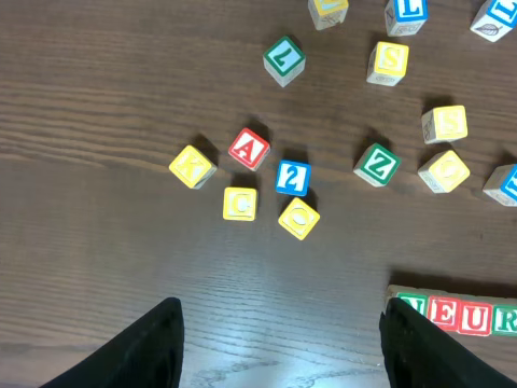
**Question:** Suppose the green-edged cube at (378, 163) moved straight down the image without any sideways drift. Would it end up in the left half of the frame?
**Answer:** no

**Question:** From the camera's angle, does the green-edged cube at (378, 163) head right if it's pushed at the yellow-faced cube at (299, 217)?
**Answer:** no

